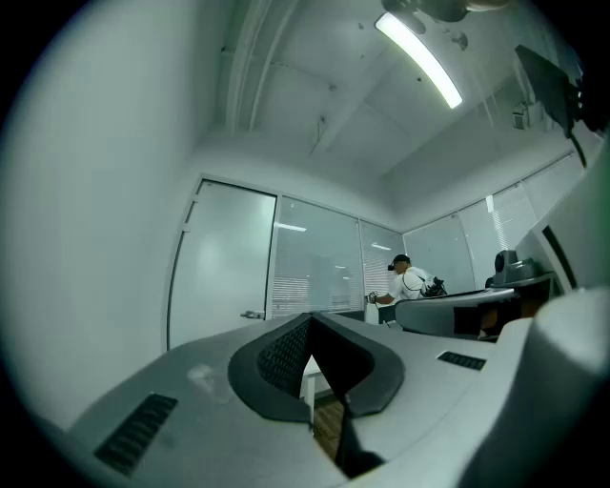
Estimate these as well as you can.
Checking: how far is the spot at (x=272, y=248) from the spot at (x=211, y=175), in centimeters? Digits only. 105.9
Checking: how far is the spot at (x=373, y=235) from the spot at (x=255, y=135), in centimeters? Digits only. 235.4
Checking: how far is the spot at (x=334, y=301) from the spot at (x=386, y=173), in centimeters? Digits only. 307.7
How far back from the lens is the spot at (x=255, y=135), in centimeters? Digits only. 173.1
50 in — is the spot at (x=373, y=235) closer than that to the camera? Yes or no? No.
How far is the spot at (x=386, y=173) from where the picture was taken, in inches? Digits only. 115.3
